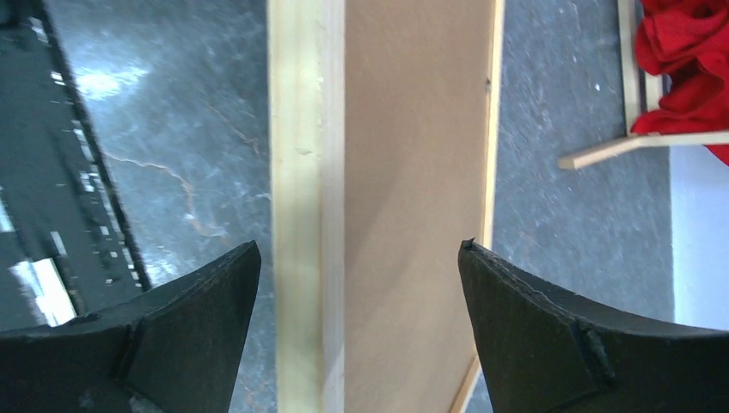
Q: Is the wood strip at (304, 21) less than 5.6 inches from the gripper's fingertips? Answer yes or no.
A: yes
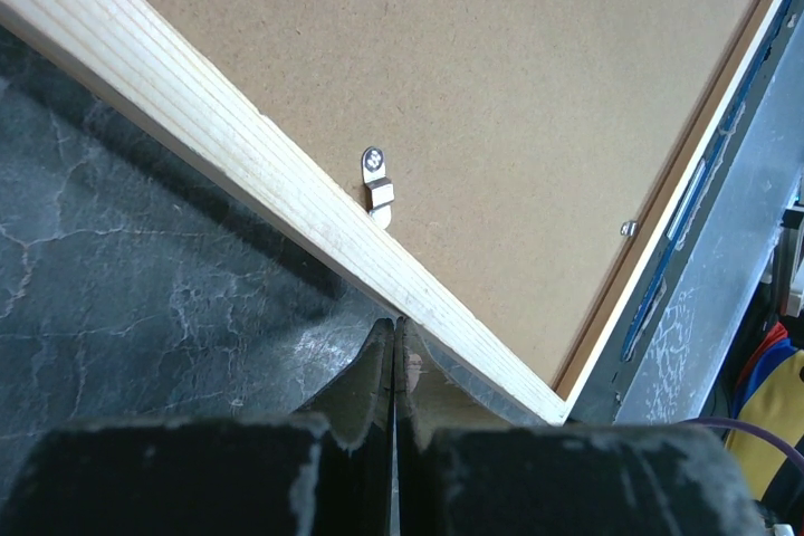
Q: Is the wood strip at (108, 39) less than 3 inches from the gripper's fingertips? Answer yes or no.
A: no
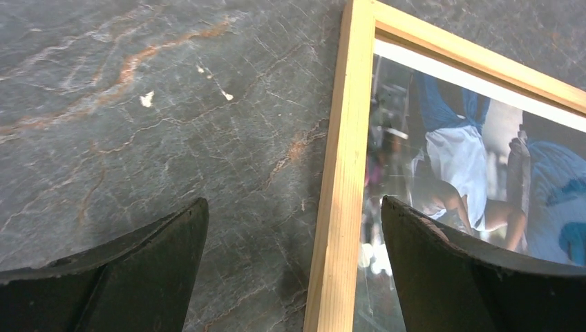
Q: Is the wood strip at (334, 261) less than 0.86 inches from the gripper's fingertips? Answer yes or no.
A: no
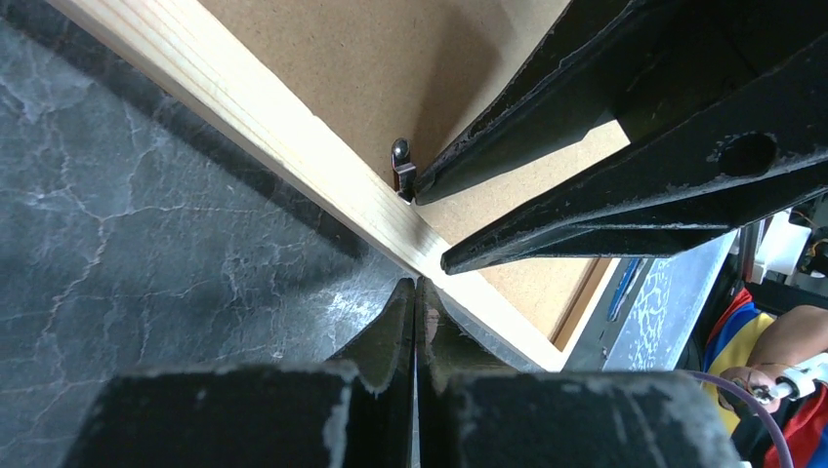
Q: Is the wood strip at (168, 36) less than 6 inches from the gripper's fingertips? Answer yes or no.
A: yes
